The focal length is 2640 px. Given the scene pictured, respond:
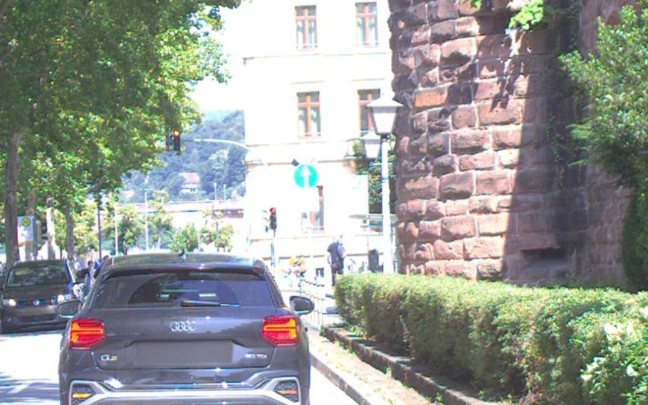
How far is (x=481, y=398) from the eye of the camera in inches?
823

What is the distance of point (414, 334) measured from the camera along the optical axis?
3135cm

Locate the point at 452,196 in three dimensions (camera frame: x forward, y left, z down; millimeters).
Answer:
(52637, -2558, -105)

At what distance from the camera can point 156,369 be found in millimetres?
17669

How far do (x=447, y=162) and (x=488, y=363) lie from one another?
3043cm

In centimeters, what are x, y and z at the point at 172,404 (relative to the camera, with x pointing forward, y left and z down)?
(1764, 101, 135)

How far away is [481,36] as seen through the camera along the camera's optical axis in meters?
51.8

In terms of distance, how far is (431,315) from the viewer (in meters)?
29.2

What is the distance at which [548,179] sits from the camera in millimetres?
51081

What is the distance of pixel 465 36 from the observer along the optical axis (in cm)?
5216

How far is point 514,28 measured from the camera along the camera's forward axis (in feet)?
170

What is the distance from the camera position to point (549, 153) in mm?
51051

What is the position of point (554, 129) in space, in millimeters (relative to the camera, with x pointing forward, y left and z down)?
(51025, -4414, -1386)

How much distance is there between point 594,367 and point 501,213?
3626 centimetres
